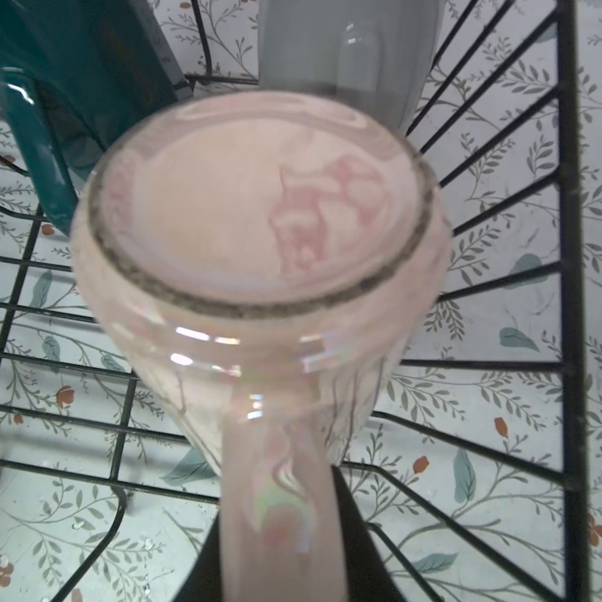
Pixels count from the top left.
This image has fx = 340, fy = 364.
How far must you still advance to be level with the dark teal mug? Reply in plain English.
8.5 centimeters in the pointing direction.
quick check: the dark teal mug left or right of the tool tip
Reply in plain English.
Left for the dark teal mug.
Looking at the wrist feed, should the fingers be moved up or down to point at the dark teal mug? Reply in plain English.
Shift up.
